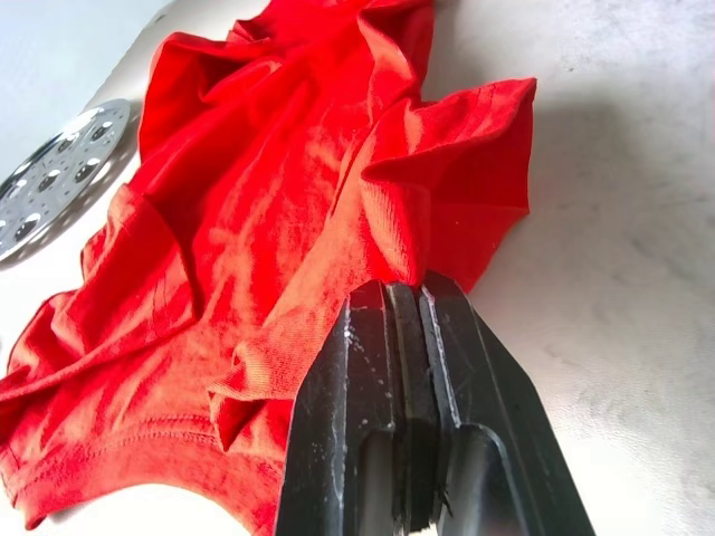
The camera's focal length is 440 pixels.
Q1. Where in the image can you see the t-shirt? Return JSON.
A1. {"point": [257, 222]}

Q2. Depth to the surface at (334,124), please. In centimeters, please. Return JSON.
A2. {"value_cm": 22}

